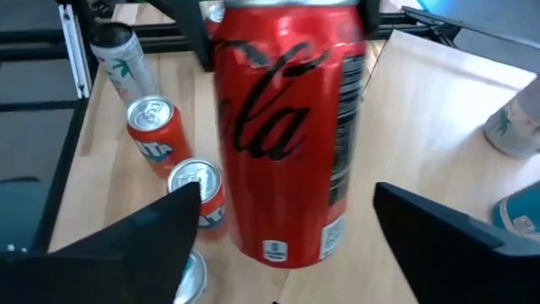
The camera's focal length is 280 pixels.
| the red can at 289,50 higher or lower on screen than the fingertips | higher |
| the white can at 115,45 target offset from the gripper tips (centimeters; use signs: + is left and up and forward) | 20.5, 5.8, 27.1 |
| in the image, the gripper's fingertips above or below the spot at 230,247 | above |
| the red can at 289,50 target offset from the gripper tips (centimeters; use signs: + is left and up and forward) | 0.4, 5.5, 0.0 |
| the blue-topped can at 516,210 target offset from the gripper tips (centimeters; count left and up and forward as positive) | -19.2, -6.9, 9.5 |
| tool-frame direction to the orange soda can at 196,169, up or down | down |
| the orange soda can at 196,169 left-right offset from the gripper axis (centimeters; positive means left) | 8.7 |
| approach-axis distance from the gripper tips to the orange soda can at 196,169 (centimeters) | 16.6 |
